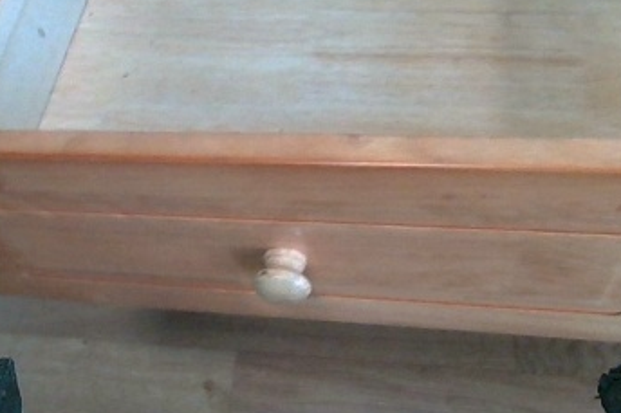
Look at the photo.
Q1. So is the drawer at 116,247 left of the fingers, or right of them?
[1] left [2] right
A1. 1

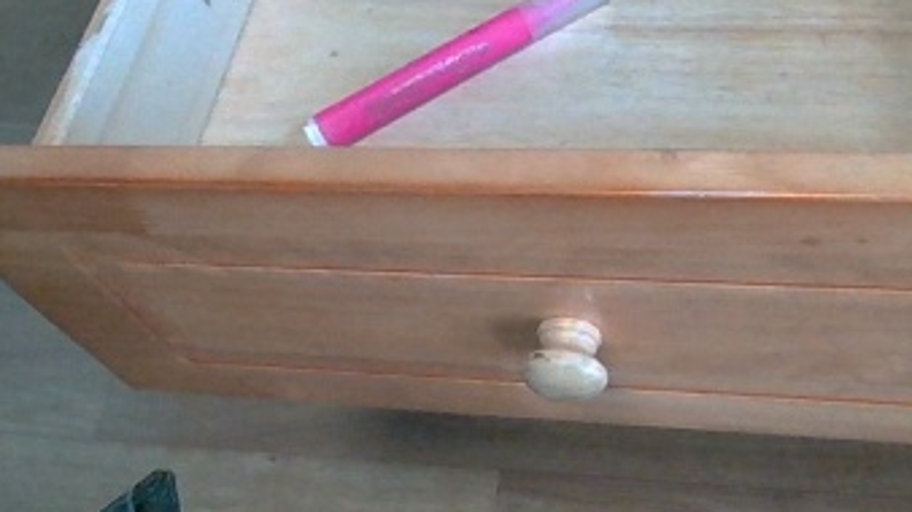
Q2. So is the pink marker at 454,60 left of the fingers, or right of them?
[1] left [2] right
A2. 1

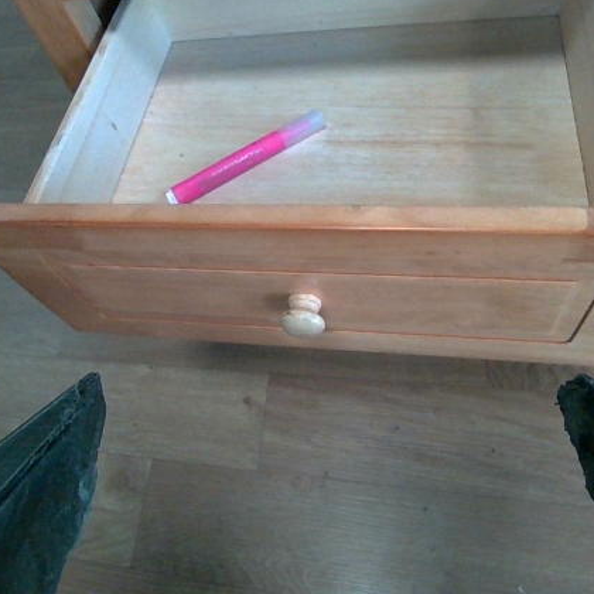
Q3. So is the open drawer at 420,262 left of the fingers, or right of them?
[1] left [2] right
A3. 2

